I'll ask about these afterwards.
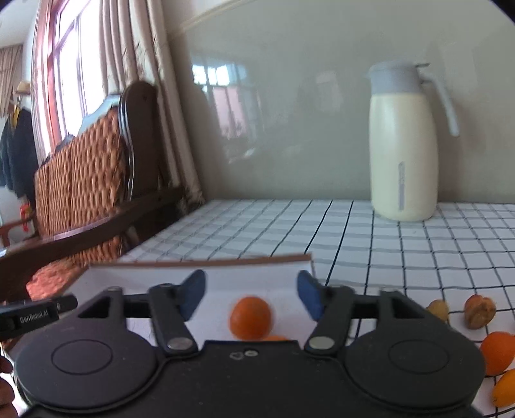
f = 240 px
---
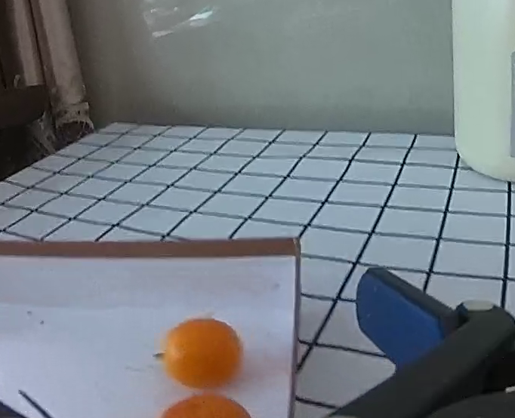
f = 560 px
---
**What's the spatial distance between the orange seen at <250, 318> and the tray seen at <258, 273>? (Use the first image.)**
0.076 metres.

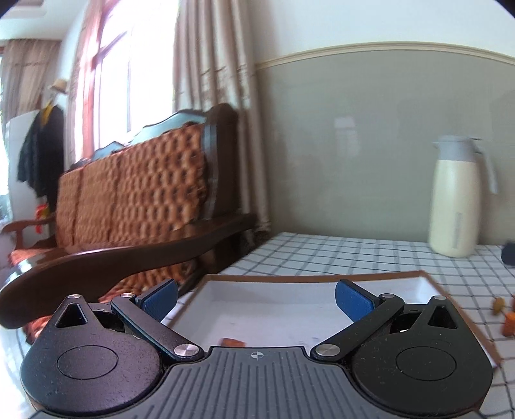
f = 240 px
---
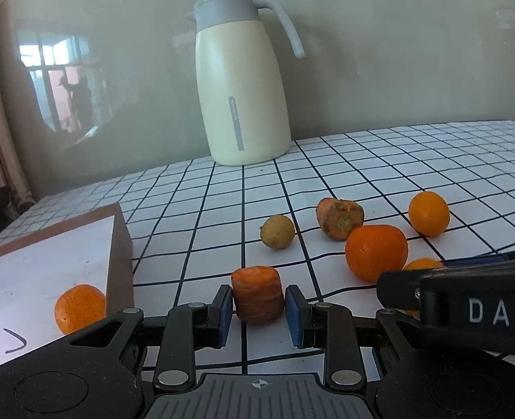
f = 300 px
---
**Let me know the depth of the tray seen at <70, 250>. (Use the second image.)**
0.308 metres.

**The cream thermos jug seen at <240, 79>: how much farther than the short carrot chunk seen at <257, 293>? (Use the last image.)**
0.243 metres.

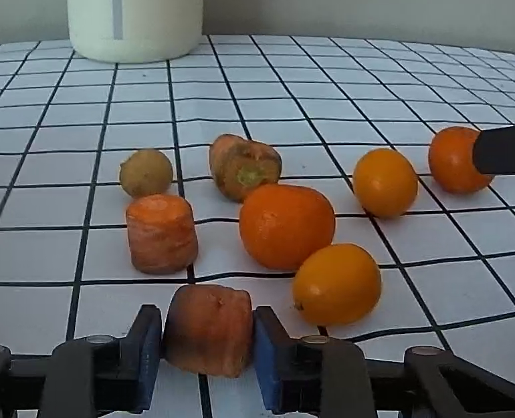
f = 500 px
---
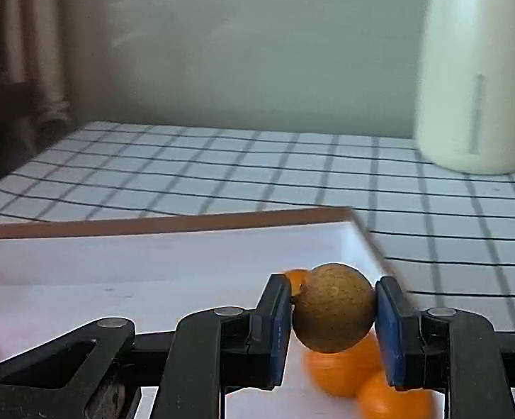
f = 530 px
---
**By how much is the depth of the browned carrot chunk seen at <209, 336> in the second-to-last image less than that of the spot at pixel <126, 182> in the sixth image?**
0.380 metres.

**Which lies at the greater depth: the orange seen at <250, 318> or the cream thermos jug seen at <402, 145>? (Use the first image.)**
The cream thermos jug.

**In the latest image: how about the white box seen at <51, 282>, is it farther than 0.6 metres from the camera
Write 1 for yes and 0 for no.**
0

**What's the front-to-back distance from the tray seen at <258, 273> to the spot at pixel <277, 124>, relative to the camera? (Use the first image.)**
0.284 metres.

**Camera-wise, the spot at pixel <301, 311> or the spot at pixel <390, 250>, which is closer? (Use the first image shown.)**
The spot at pixel <301, 311>.

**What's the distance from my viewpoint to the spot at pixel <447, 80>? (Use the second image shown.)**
0.539 metres.

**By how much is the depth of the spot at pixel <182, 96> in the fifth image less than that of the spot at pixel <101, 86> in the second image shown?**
0.354 metres.

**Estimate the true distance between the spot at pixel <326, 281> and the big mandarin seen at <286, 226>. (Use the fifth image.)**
0.031 metres.

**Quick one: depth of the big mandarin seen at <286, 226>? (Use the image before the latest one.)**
0.198 metres.

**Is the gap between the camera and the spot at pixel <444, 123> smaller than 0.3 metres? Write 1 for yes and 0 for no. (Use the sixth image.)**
0

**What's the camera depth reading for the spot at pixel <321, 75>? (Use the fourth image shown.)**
0.515 metres.

